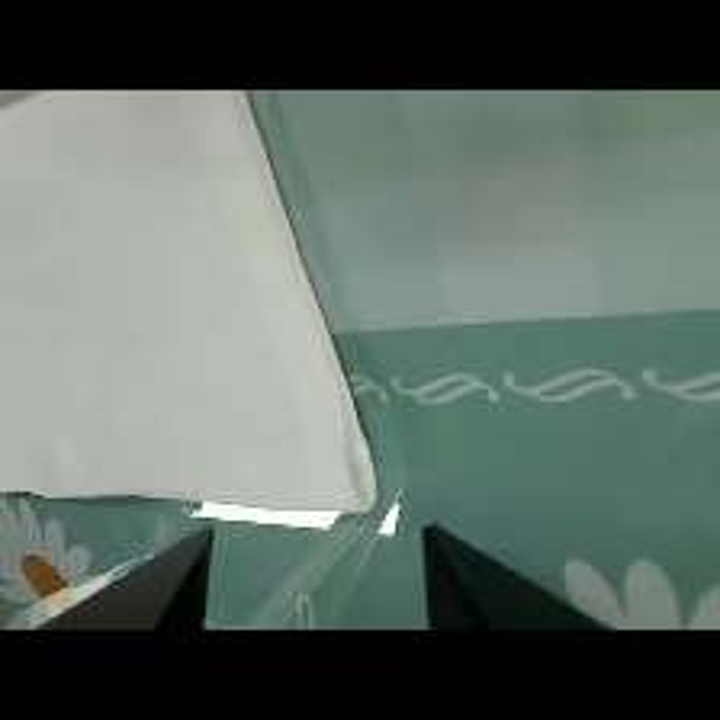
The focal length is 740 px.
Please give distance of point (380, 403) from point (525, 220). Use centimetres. 8.1 cm.
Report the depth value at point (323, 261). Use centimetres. 24.0 cm.
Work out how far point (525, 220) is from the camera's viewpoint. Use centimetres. 20.2 cm.
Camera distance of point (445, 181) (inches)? 8.2 in.
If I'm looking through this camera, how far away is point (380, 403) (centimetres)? 25.5 cm.
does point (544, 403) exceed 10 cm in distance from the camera Yes.
